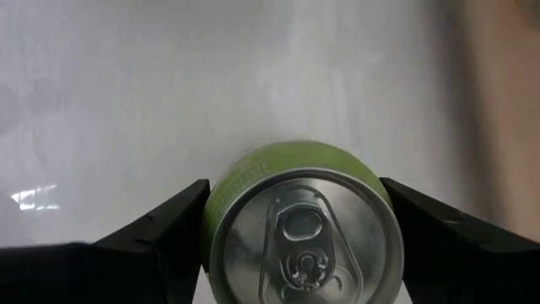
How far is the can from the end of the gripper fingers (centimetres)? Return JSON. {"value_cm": 2.9}
